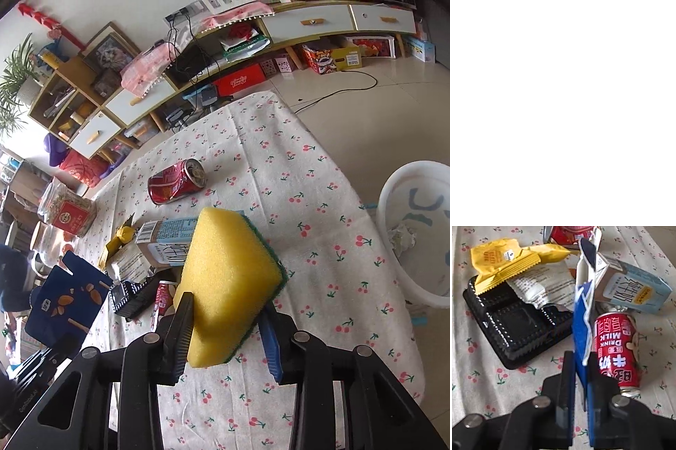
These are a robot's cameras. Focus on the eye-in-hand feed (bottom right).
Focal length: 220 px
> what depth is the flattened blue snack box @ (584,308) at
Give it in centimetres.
Approximately 10.9 centimetres.
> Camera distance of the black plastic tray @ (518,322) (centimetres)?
Looks like 21.7 centimetres.
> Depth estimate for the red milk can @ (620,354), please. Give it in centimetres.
It's roughly 21.3 centimetres from the lens.
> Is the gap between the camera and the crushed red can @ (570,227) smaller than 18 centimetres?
No
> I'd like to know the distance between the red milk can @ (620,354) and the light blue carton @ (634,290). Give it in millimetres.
About 90 millimetres, straight-line.
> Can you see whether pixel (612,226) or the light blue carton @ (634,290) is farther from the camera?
Pixel (612,226), it's more distant.
